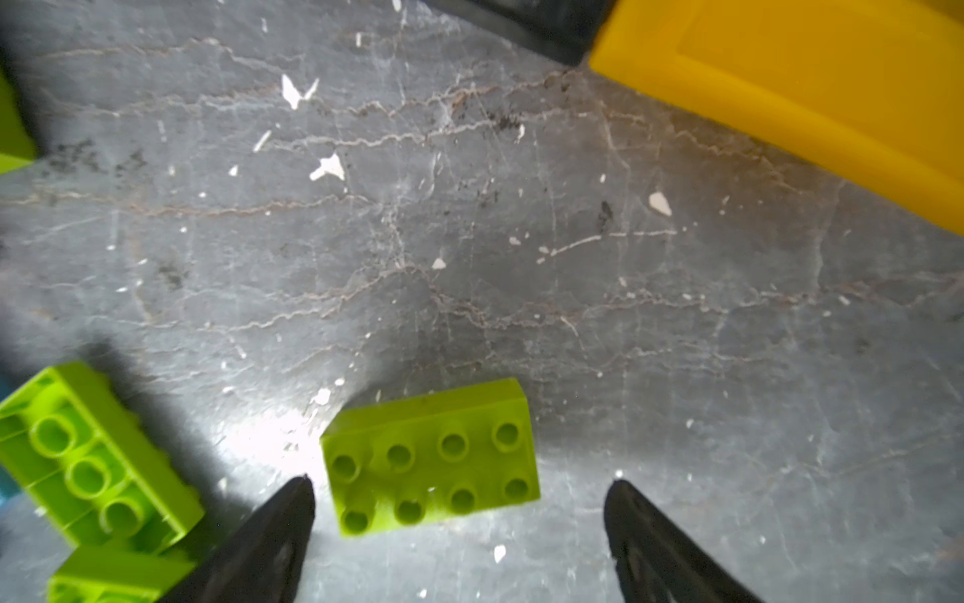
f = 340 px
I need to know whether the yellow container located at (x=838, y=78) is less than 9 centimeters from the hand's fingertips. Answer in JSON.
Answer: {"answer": false}
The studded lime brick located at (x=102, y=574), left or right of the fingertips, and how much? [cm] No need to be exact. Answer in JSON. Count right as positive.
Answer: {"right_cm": -11}
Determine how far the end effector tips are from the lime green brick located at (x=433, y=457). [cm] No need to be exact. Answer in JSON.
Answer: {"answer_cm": 1}
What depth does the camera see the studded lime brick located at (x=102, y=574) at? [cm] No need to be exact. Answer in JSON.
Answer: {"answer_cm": 10}
